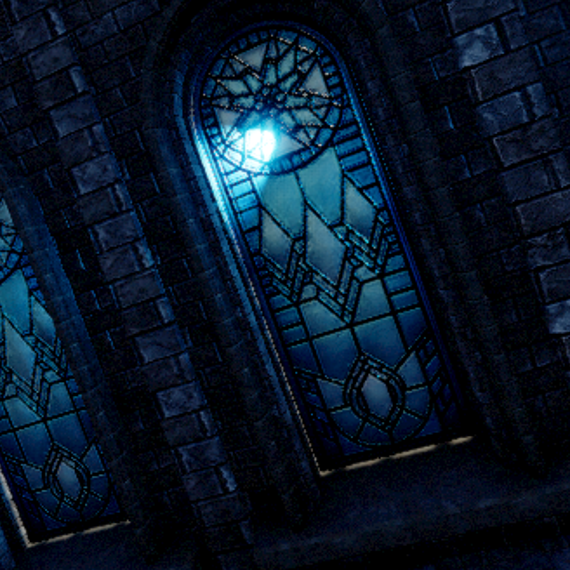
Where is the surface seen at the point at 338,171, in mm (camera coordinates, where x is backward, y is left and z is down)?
(-4568, -397, -925)

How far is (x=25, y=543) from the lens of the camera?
524cm

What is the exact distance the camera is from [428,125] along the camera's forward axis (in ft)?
12.9

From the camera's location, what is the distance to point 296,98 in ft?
14.8

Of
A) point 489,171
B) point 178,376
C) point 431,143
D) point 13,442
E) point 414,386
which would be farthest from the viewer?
point 13,442

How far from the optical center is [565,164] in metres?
4.03

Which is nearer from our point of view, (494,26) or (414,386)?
(494,26)

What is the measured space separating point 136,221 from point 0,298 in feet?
5.73

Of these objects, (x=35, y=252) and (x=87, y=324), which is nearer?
(x=35, y=252)

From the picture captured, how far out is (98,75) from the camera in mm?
4166

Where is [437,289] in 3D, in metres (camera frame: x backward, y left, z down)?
(-4.57, -1.14, 0.02)

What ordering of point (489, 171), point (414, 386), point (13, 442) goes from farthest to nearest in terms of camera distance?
point (13, 442) → point (414, 386) → point (489, 171)

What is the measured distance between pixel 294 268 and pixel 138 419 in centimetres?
183

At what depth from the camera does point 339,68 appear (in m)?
4.44

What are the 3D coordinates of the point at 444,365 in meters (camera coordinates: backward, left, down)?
(-4.77, -1.24, 0.64)

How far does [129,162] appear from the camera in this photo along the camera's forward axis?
4261 mm

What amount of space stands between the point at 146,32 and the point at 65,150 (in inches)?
43.9

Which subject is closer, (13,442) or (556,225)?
(556,225)

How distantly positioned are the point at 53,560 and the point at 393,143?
4.66 meters

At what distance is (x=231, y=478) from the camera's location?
4.57 m

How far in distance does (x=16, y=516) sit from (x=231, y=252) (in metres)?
3.43

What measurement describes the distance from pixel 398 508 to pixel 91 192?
334 centimetres

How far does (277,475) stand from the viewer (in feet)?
14.1
